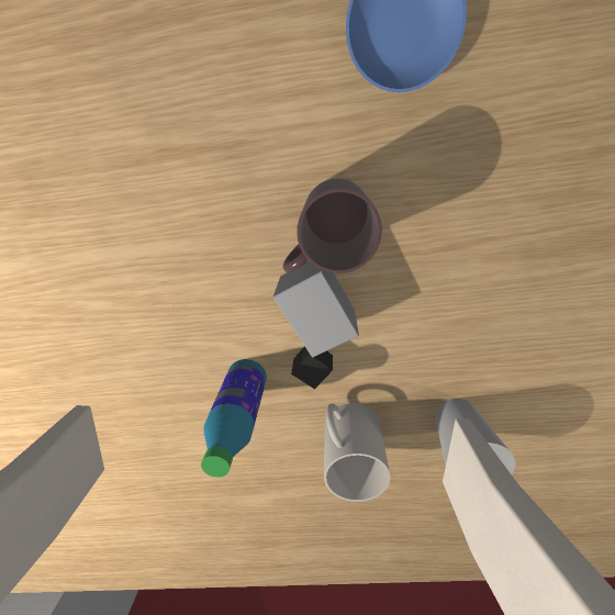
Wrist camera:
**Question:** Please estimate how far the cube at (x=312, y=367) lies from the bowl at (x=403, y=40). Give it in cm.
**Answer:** 36.9 centimeters

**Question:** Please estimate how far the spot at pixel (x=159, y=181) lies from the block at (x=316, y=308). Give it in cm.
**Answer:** 23.6 centimeters

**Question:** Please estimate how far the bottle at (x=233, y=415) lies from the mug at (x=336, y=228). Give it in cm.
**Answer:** 24.7 centimeters

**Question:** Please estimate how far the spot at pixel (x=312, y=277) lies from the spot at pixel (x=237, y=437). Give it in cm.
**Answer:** 19.5 centimeters

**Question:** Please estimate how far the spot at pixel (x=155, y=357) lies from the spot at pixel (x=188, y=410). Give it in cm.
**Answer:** 10.0 centimeters

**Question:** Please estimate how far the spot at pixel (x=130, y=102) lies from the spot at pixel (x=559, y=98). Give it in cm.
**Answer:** 45.0 centimeters

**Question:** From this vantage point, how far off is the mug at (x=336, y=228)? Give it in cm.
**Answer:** 43.4 centimeters

